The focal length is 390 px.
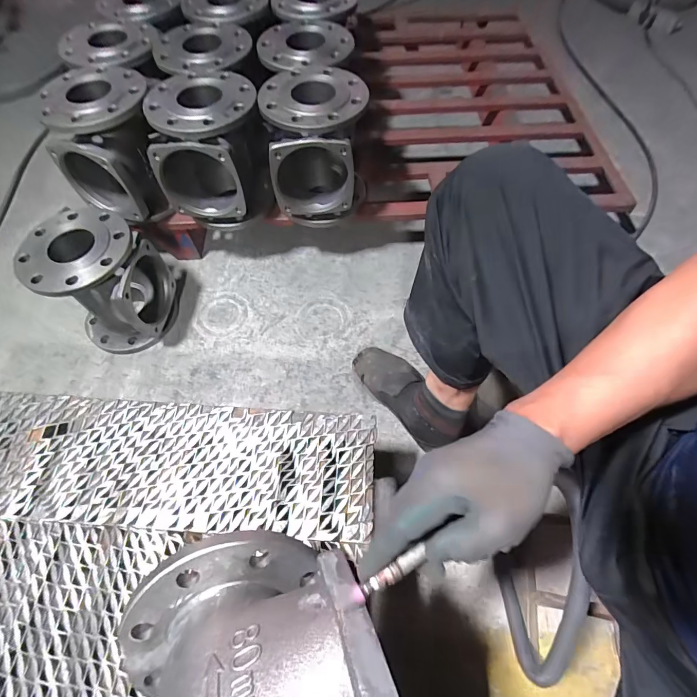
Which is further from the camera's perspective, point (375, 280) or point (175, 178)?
point (375, 280)

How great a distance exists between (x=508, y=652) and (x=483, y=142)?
3.783 ft

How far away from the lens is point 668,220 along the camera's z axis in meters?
1.037

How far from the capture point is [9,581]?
46.1 centimetres

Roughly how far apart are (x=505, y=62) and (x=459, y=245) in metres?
1.293

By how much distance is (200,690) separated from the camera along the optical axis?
0.270 m

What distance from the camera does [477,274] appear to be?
394mm

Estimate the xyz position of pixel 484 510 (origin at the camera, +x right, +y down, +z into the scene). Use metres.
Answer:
(0.097, 0.115, 0.276)

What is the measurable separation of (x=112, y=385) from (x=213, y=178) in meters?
0.472

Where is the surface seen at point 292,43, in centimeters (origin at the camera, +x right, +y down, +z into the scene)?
(-10.8, -58.6, 74.6)

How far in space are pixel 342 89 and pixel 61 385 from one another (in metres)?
0.797

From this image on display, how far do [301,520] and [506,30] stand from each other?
5.625 ft

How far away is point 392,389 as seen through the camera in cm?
70.5

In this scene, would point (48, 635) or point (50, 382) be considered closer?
point (48, 635)

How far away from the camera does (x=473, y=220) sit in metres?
0.384

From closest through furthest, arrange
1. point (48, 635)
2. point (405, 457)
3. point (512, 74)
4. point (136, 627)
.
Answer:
point (136, 627), point (48, 635), point (405, 457), point (512, 74)

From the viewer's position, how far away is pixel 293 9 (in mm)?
825

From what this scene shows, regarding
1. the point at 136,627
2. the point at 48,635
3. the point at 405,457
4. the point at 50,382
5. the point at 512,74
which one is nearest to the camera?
the point at 136,627

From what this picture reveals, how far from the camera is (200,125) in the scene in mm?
639

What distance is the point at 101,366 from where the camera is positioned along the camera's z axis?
0.811m

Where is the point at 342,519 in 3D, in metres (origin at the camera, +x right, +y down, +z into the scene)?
(-0.008, 0.215, 0.487)

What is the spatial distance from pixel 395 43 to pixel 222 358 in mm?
1278

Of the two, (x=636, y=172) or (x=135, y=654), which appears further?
(x=636, y=172)
